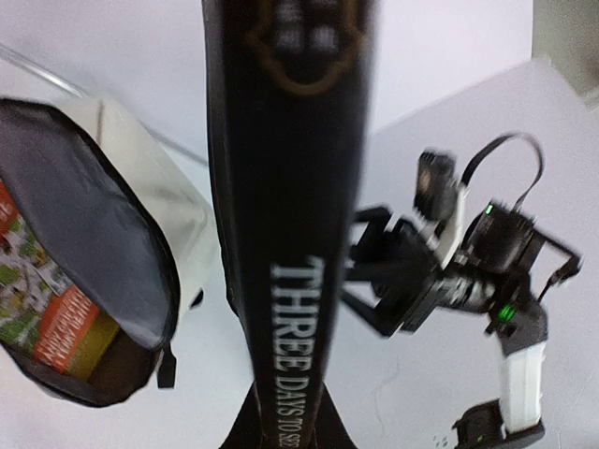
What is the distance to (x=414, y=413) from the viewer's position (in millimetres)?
610

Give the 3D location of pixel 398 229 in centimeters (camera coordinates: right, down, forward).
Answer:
(10.6, 1.1, 30.5)

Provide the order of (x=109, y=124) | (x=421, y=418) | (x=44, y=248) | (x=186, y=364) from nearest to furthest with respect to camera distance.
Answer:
(x=44, y=248) → (x=109, y=124) → (x=186, y=364) → (x=421, y=418)

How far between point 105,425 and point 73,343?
0.120 m

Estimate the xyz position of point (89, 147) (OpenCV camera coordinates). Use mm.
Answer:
(-220, -78, 294)

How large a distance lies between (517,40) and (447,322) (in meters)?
0.752

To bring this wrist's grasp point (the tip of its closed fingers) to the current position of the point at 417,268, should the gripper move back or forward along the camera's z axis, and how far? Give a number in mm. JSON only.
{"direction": "forward", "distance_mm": 134}

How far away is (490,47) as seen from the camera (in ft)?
2.048

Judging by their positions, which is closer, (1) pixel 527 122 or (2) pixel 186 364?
(2) pixel 186 364

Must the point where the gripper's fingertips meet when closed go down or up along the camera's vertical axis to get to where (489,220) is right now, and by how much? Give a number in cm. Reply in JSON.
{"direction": "up", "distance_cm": 5.0}

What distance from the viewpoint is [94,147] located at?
29.9 centimetres

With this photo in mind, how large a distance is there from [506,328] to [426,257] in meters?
0.142

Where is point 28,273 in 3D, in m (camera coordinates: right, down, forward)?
(-0.280, 0.059, 0.256)

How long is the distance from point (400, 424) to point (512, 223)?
60.9cm

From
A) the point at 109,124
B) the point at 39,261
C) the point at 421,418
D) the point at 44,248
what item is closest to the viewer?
the point at 44,248

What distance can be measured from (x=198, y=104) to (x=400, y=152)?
0.530 meters

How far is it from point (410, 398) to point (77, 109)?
33.25 inches

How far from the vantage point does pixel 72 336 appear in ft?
0.883

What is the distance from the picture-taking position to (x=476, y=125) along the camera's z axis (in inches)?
28.37

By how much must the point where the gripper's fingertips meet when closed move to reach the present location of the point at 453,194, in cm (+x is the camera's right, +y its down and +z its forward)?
(12.6, -7.1, 13.3)

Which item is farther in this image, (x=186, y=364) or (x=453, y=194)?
(x=186, y=364)

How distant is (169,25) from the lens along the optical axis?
44.2cm

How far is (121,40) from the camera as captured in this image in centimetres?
43.4

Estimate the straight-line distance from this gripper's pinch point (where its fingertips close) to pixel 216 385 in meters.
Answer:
0.465

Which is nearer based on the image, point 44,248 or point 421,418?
point 44,248

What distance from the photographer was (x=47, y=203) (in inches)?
9.46

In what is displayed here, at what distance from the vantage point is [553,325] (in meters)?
0.497
